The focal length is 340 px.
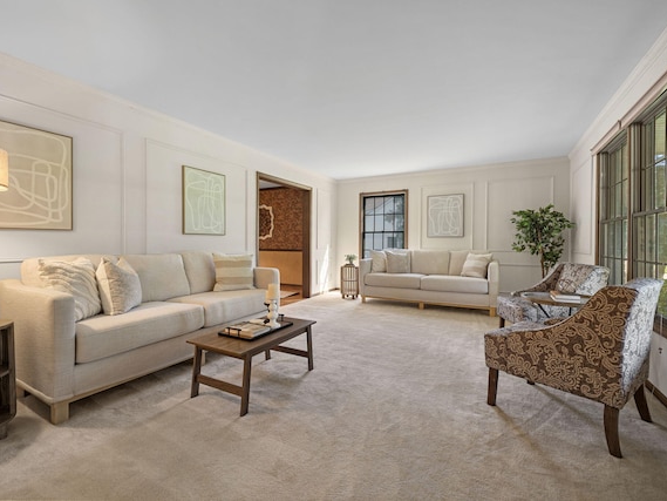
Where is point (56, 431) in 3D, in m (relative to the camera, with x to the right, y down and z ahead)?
(-1.53, 1.00, 1.82)

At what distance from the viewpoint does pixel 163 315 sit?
2.56 metres

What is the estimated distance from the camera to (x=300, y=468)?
1.60 meters

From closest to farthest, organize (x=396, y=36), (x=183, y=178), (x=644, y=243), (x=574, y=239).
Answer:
(x=396, y=36)
(x=644, y=243)
(x=183, y=178)
(x=574, y=239)

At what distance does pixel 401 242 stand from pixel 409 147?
2.47 meters

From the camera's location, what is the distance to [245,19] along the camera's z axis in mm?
2063

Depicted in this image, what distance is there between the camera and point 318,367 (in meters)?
2.88

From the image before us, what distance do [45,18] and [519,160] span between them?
620 cm

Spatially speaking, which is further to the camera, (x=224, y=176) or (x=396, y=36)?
(x=224, y=176)

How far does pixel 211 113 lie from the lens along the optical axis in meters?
3.58

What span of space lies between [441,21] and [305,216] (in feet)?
15.2

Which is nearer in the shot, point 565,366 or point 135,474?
point 135,474

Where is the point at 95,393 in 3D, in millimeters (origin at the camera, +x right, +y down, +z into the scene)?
(-1584, 950, 2206)

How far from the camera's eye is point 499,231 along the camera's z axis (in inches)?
244

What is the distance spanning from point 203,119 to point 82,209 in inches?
61.7

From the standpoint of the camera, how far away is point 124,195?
129 inches

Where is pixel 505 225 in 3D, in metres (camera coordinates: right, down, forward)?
(2.98, -0.43, 6.15)

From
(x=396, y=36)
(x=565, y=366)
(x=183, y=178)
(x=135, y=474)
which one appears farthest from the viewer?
(x=183, y=178)

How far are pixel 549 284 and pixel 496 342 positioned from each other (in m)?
2.26

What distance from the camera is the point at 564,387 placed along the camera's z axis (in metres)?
1.95

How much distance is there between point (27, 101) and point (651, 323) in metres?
4.49

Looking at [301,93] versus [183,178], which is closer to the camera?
[301,93]

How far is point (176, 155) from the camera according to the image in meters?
3.83
